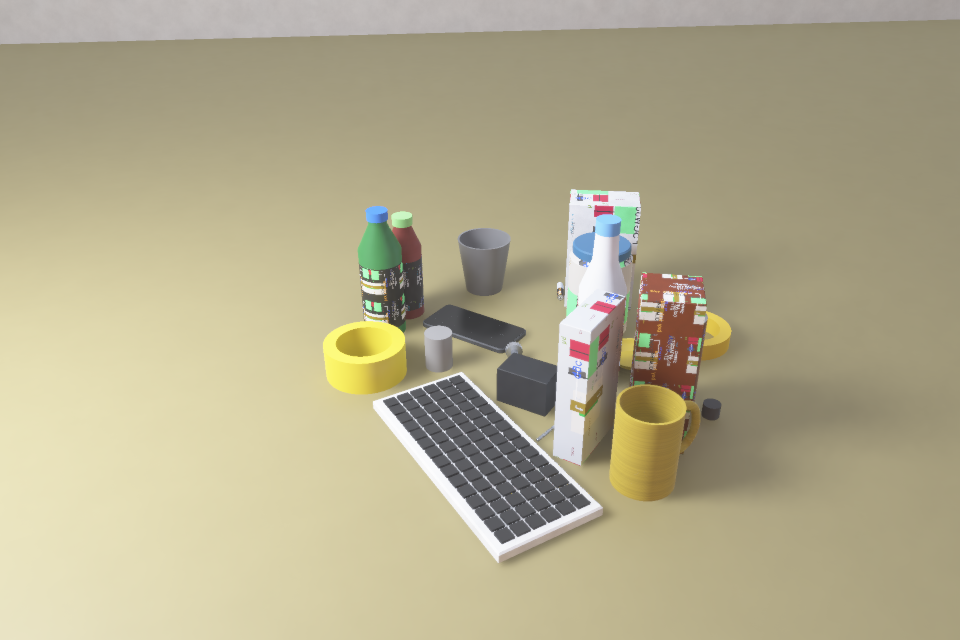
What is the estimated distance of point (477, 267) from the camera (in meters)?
1.241

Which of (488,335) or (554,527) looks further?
(488,335)

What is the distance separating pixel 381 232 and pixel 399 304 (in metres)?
0.113

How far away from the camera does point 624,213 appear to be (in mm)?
1152

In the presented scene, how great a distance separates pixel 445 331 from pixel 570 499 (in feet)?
1.068

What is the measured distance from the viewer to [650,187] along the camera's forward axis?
169.2cm

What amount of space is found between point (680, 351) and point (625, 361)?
236mm

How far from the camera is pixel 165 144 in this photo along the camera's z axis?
197.1cm

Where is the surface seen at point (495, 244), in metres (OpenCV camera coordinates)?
(0.025, -0.123, 1.293)

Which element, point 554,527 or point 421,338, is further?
point 421,338

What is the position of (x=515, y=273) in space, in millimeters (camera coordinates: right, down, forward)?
(60, -79, 1342)

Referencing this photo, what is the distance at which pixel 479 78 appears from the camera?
2555mm

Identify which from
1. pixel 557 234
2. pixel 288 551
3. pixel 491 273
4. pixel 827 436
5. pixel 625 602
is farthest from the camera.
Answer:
pixel 557 234

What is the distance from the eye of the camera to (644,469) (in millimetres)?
841

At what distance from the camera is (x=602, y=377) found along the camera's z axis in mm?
894

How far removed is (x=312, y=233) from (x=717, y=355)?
78.2cm

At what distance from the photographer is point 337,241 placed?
1460 mm

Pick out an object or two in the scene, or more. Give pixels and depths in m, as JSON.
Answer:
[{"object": "box", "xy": [669, 333], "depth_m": 0.854}, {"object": "phone", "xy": [476, 328], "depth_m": 1.168}]
